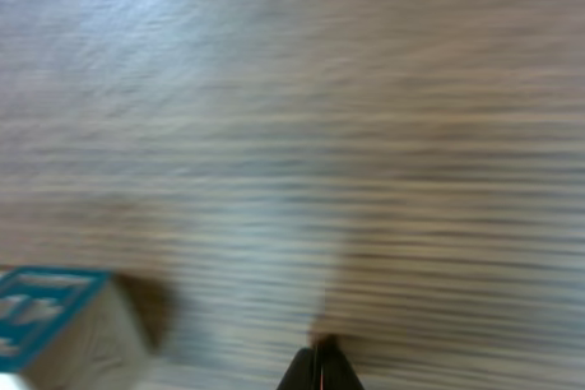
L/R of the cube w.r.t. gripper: left
